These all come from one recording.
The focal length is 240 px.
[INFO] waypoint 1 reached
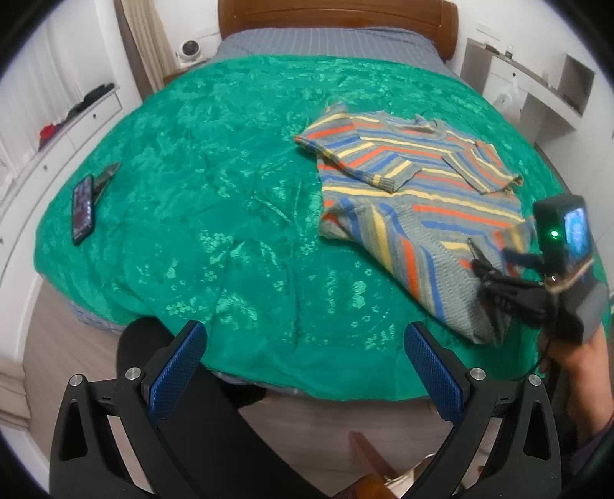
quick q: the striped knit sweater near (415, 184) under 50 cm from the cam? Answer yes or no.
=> yes
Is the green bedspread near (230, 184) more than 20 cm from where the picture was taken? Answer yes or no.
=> yes
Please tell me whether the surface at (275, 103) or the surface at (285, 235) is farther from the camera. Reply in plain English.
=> Checking the surface at (275, 103) against the surface at (285, 235), the farther from the camera turns out to be the surface at (275, 103).
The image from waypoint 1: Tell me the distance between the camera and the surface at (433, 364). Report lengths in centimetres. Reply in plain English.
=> The surface at (433, 364) has a depth from the camera of 8 cm.
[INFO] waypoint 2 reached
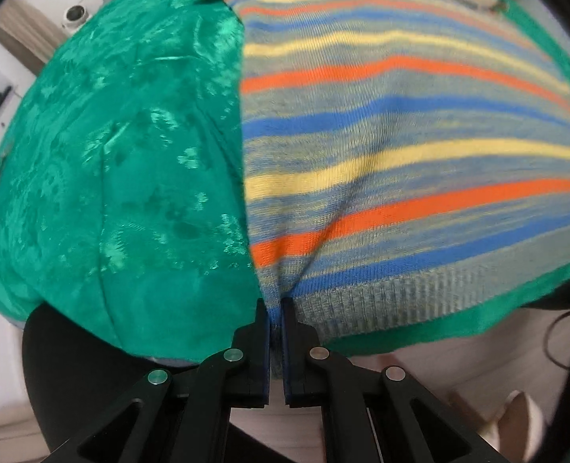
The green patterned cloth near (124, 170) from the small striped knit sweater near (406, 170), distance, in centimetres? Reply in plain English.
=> The 3D distance between the green patterned cloth near (124, 170) and the small striped knit sweater near (406, 170) comes to 14 cm.
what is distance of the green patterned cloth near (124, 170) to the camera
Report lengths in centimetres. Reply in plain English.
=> The green patterned cloth near (124, 170) has a depth from the camera of 11 cm.
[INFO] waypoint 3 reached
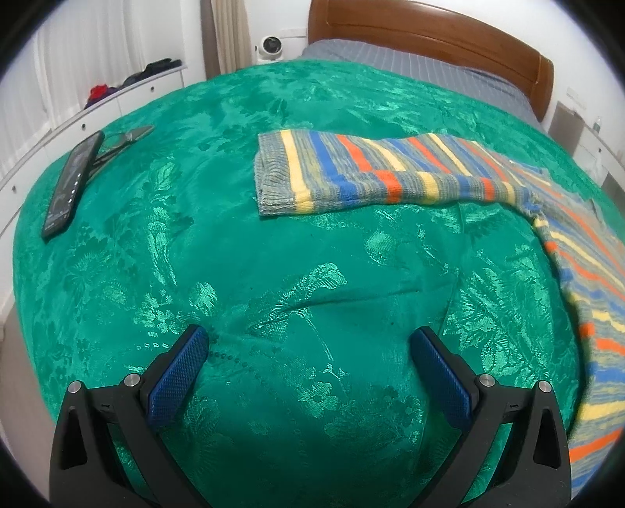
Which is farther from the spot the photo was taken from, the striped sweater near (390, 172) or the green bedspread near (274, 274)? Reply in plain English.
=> Between the striped sweater near (390, 172) and the green bedspread near (274, 274), the greater distance from the camera belongs to the striped sweater.
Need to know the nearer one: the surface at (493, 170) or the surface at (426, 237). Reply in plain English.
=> In the comparison between the surface at (493, 170) and the surface at (426, 237), the closer to the camera is the surface at (426, 237).
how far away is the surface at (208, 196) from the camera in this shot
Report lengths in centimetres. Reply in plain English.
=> The surface at (208, 196) is at a depth of 13 cm.
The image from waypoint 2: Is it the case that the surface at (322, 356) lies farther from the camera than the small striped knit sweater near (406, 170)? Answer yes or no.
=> no
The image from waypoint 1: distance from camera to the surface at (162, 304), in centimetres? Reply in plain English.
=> Relative to the camera, the surface at (162, 304) sits at a depth of 23 cm.
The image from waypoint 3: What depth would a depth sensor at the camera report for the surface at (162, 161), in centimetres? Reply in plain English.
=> The camera sees the surface at (162, 161) at a depth of 17 cm.
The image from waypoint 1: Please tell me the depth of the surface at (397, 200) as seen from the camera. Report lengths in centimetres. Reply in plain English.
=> The estimated depth of the surface at (397, 200) from the camera is 26 cm.
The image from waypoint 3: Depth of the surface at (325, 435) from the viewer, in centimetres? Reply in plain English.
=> The estimated depth of the surface at (325, 435) from the camera is 7 cm.
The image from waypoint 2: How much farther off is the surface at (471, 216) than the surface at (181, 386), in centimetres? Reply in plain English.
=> Taking the surface at (181, 386) as the reference, the surface at (471, 216) is farther away by 3 cm.
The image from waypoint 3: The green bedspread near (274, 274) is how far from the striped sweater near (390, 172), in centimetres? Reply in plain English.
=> Straight-line distance, the striped sweater near (390, 172) to the green bedspread near (274, 274): 10 cm.
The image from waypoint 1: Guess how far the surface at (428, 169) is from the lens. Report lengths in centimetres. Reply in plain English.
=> The surface at (428, 169) appears at a camera distance of 31 cm.
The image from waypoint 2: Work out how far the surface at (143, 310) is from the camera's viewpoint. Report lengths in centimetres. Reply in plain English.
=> The estimated depth of the surface at (143, 310) from the camera is 10 cm.
